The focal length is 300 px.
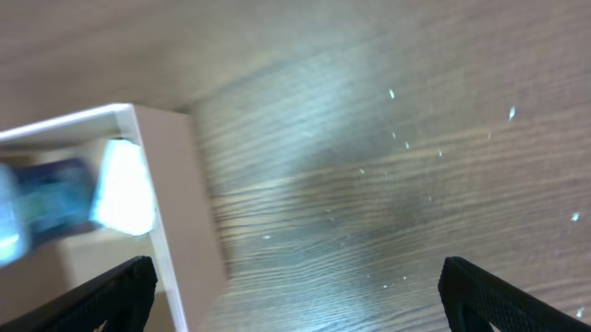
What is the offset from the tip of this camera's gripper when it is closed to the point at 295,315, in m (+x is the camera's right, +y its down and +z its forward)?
(0.003, 0.127, 0.224)

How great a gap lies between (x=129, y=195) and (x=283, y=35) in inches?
8.78

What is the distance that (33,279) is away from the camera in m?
0.30

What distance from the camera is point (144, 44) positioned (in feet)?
1.03

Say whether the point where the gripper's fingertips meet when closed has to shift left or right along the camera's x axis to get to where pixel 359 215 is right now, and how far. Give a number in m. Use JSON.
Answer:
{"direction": "right", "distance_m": 0.068}

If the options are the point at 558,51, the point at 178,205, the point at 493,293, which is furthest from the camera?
the point at 558,51

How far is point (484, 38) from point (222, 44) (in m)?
0.26

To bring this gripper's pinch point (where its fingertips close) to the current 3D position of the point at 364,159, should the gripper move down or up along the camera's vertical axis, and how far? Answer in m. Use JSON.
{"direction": "up", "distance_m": 0.041}

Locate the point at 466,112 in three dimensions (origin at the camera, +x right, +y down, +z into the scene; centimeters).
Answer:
(16.9, -5.0, 28.8)

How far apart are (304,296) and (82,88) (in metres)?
0.33

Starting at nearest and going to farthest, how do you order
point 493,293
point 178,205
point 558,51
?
point 493,293
point 178,205
point 558,51

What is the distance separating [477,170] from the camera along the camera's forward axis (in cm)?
29.1

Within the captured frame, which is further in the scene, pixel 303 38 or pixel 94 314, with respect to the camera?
pixel 303 38

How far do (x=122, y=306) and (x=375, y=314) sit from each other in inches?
11.44

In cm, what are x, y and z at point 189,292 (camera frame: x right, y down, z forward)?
(-8.3, 10.3, 23.9)

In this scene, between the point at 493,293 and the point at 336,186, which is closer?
the point at 493,293

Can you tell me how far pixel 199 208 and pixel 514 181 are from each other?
1.010 ft

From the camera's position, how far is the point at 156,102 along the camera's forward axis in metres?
0.32

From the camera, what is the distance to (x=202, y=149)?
1.038 ft

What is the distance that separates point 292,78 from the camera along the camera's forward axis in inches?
11.90

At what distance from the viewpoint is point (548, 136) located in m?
0.28

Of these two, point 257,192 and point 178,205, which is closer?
point 178,205

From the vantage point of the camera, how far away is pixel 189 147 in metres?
0.30

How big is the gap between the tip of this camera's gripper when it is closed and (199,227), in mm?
211

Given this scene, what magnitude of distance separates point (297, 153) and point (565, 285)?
292 mm

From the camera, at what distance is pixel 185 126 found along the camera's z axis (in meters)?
0.30

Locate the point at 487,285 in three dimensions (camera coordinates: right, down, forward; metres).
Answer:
(0.047, 0.029, 0.072)
